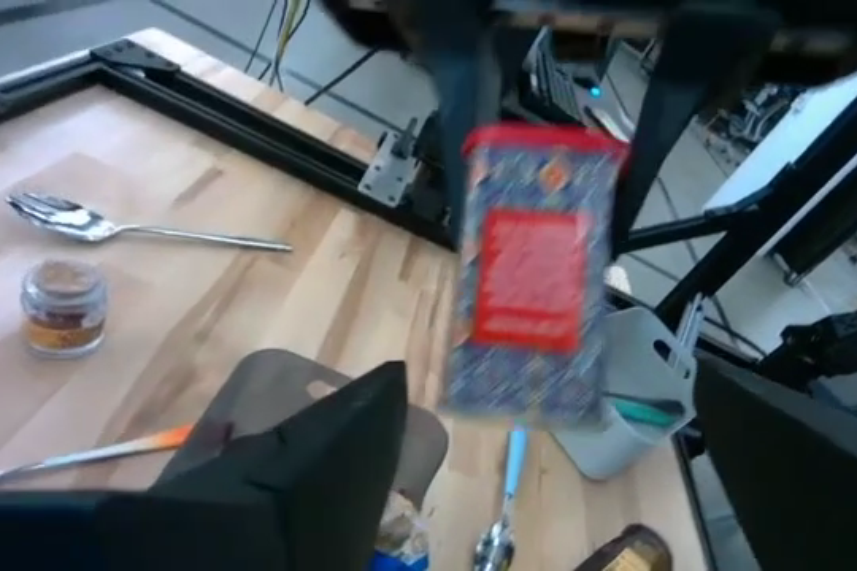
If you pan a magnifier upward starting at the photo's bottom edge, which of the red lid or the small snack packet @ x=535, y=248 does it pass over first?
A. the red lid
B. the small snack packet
B
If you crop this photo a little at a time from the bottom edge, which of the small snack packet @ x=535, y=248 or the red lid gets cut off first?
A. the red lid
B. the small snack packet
B
